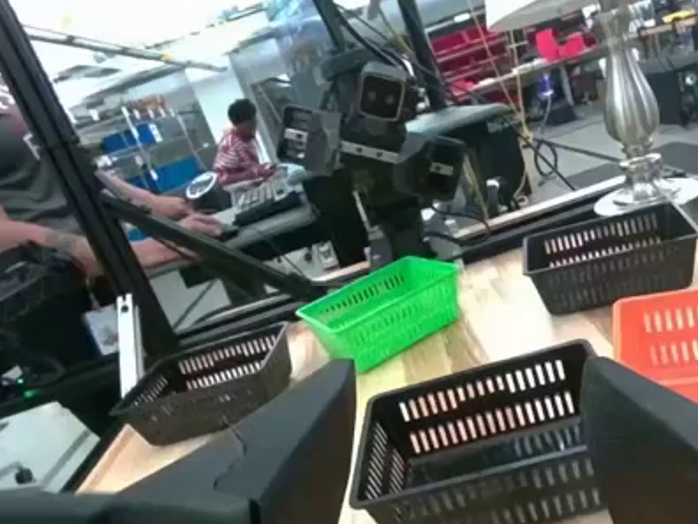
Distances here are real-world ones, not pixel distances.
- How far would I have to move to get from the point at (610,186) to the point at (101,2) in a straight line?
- About 12.4 feet.
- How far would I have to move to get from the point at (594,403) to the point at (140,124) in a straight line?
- About 13.3 feet.
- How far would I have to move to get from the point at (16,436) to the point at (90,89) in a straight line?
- About 7.0 feet.
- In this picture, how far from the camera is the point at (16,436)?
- About 8.8 feet.
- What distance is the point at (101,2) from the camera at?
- 12.2 feet.
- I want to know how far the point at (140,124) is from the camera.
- Depth: 12.5 feet.
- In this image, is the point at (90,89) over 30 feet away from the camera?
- no
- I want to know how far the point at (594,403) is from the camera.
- Around 0.3 feet.
